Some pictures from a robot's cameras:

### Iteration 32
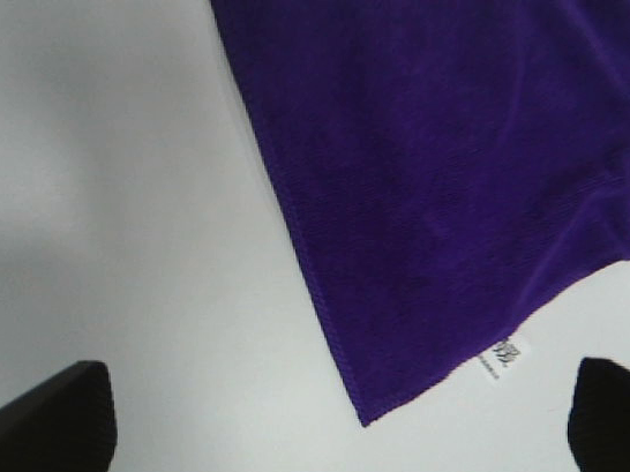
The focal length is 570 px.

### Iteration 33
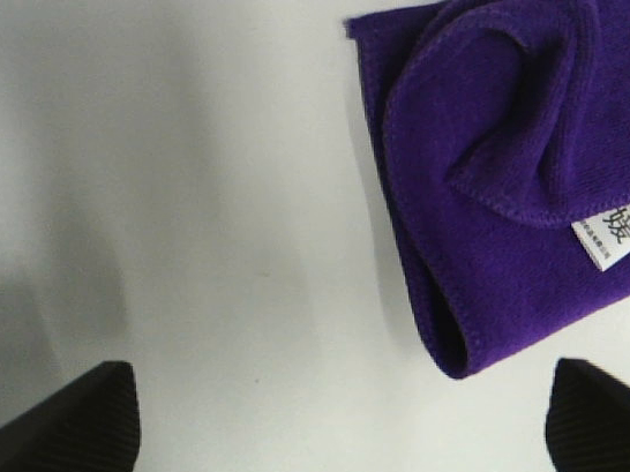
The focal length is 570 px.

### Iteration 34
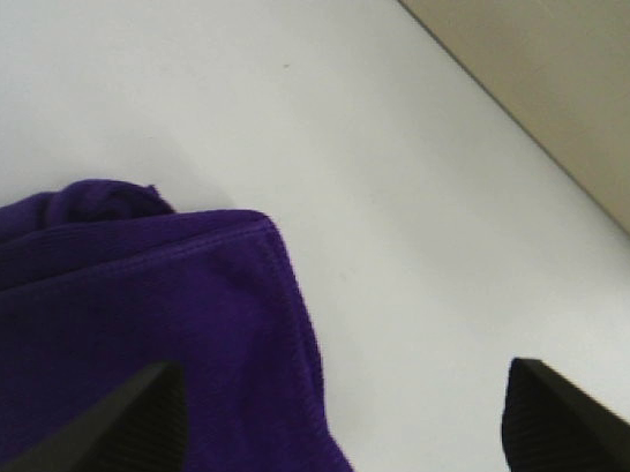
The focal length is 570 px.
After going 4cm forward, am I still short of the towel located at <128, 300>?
Yes.
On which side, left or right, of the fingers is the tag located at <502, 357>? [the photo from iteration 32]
Right.
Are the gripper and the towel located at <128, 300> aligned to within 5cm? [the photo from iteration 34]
No.
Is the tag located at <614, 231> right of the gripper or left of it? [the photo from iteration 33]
Right.
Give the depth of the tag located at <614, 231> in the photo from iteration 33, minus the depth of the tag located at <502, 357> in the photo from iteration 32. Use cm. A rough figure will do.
-4cm.
